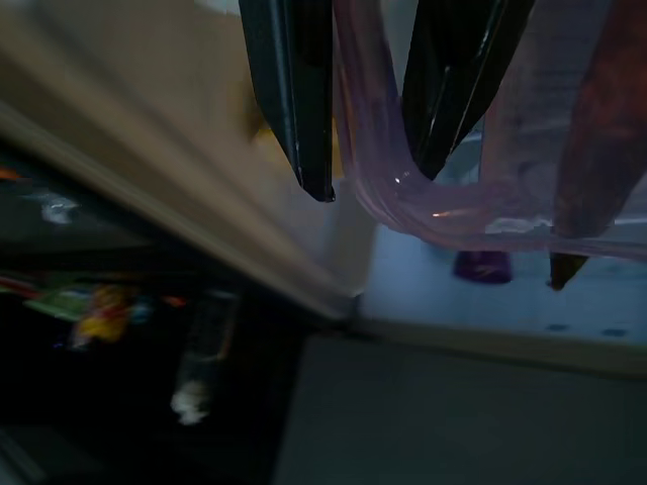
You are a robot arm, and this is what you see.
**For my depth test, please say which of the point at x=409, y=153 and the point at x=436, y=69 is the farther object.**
the point at x=409, y=153

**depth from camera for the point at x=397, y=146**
95 millimeters

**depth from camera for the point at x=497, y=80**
70 millimeters

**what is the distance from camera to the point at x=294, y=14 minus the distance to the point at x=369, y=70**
-25 millimeters

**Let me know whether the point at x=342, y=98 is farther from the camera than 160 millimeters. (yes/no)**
no

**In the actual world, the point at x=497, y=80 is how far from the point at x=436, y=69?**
12 millimeters

